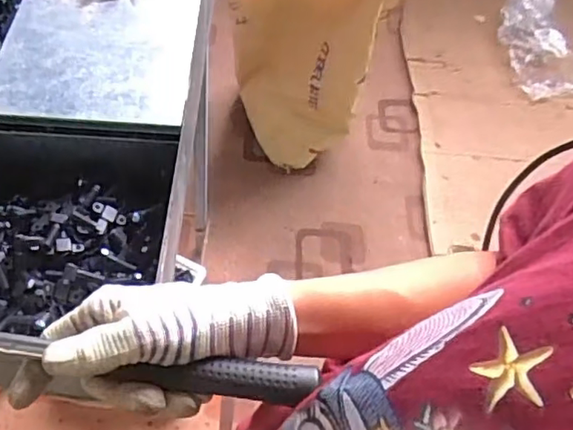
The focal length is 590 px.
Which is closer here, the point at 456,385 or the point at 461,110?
the point at 456,385

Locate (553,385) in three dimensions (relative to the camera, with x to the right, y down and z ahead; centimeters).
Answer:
(7.9, 5.2, 20.2)

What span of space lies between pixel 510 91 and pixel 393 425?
1893 millimetres

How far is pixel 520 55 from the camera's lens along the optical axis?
1.98 meters

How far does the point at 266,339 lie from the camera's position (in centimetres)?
33.6

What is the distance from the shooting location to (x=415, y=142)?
1856 millimetres

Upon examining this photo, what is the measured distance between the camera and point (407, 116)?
6.364 feet

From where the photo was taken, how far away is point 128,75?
55.8 cm

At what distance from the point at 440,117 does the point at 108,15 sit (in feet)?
4.72

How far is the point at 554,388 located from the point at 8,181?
53.1 cm

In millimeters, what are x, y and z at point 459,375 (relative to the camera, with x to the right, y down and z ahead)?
(58, 56, 225)

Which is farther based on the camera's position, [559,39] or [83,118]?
[559,39]

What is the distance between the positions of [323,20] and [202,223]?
56.0cm

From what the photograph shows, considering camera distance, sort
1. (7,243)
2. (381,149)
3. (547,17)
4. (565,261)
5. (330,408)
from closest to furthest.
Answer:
1. (565,261)
2. (330,408)
3. (7,243)
4. (381,149)
5. (547,17)

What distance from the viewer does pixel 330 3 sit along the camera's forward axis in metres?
1.35

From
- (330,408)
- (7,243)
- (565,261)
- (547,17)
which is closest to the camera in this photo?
(565,261)

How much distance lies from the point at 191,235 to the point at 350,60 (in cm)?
59.7

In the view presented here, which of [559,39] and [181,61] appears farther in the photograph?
[559,39]

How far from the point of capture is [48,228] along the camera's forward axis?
19.68 inches

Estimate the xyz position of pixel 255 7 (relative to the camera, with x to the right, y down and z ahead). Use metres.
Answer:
(-0.085, -0.518, 1.457)

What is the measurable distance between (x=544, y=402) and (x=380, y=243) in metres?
1.44

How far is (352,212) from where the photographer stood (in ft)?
5.44

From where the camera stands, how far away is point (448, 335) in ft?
0.79
